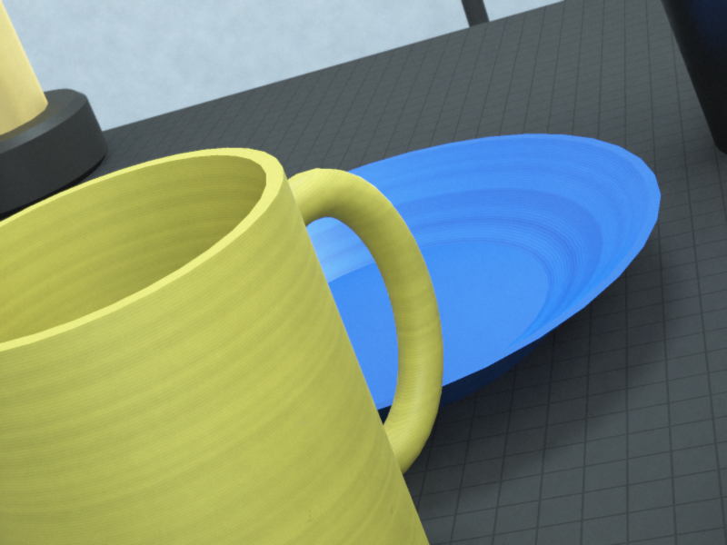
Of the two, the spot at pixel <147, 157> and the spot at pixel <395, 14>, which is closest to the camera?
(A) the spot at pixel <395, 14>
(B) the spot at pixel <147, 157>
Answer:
(B) the spot at pixel <147, 157>
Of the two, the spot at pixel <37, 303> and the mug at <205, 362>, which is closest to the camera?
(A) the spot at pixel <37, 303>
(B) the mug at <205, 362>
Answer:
(B) the mug at <205, 362>
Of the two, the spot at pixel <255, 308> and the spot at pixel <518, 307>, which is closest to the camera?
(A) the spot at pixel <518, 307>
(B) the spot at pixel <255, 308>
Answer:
(B) the spot at pixel <255, 308>
